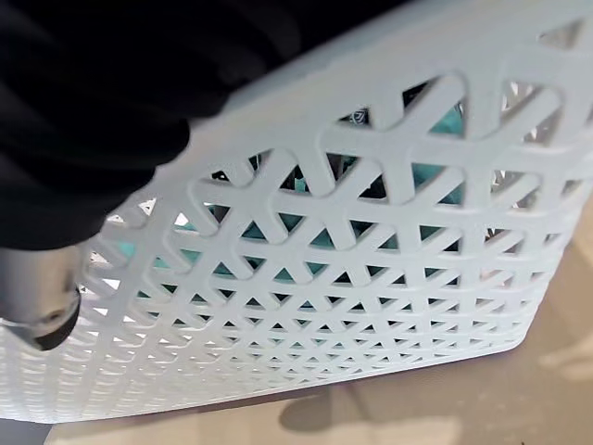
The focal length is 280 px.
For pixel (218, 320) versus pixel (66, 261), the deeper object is pixel (218, 320).
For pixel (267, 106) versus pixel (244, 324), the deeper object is pixel (244, 324).
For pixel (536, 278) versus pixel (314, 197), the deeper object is pixel (536, 278).
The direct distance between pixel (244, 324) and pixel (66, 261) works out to 2.3 inches.
